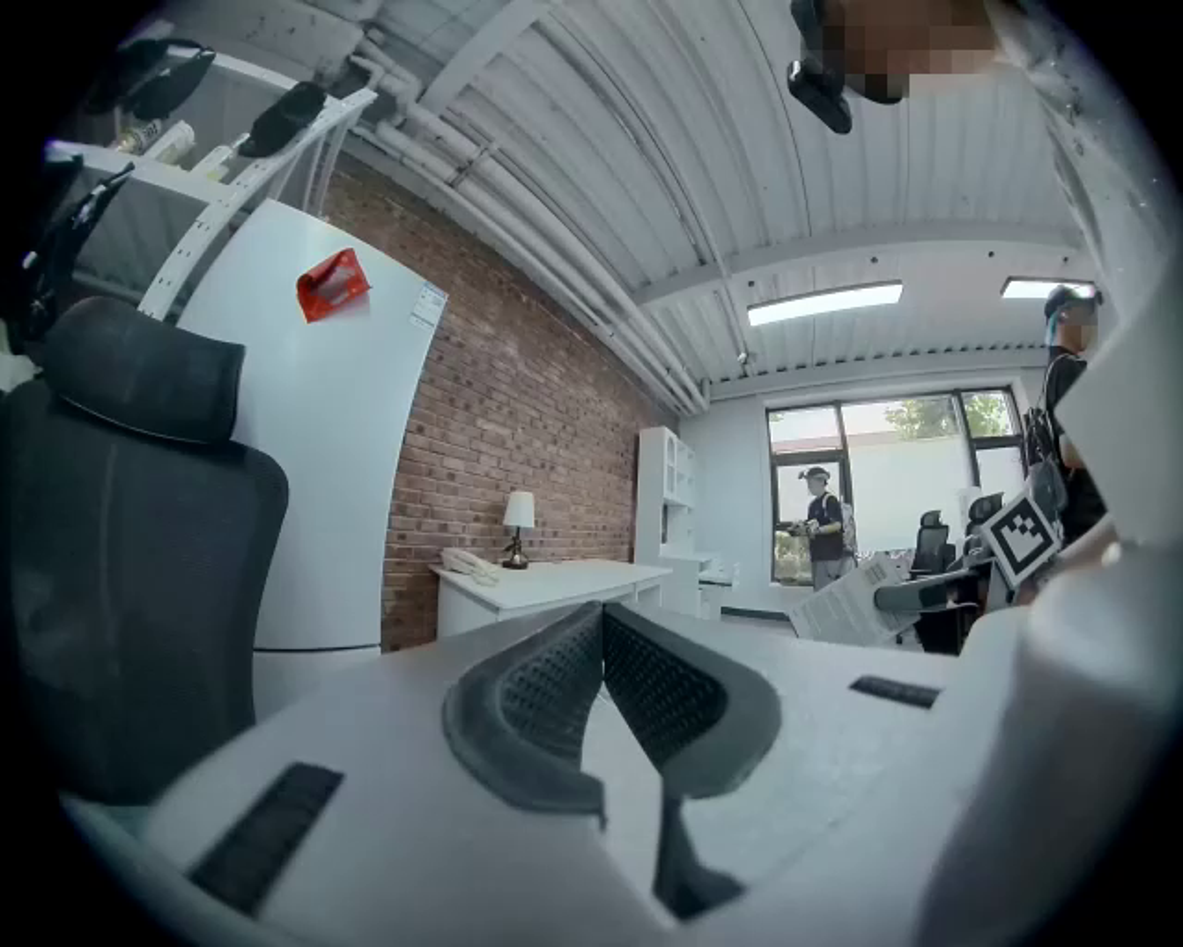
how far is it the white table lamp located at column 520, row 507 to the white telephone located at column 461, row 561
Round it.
15 inches.

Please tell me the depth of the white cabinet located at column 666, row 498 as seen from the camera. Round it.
93 inches.

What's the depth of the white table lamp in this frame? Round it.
52 inches.

